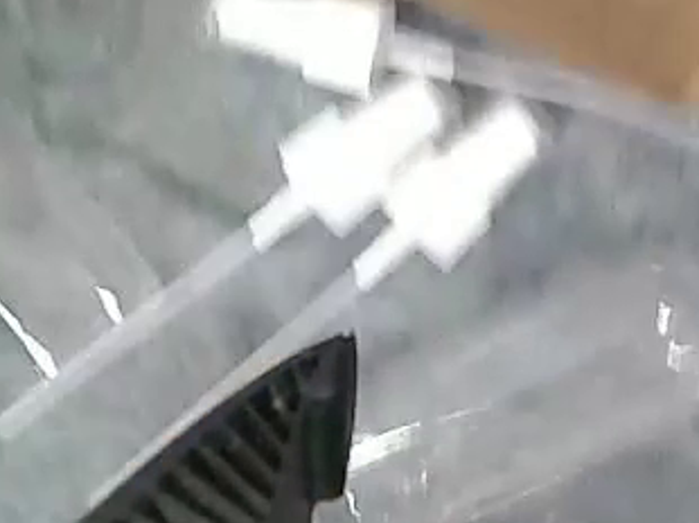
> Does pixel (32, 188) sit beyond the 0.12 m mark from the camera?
yes
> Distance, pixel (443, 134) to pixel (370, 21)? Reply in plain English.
Approximately 0.032 m.
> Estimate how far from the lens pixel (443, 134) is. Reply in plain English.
Estimated at 0.249 m.
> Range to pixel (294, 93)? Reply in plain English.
I'd estimate 0.254 m.
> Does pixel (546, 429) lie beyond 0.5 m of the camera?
no
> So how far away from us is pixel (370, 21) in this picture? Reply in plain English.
0.243 m or so.
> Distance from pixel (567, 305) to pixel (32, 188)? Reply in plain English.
The distance is about 0.140 m.
